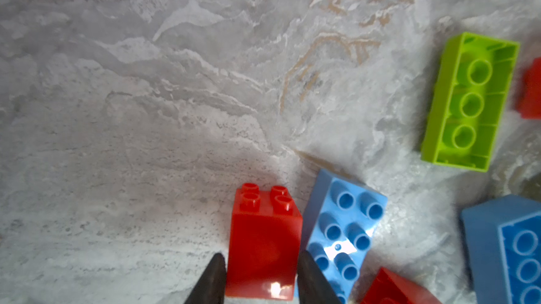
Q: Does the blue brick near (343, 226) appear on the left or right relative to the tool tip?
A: For the blue brick near (343, 226), it's right.
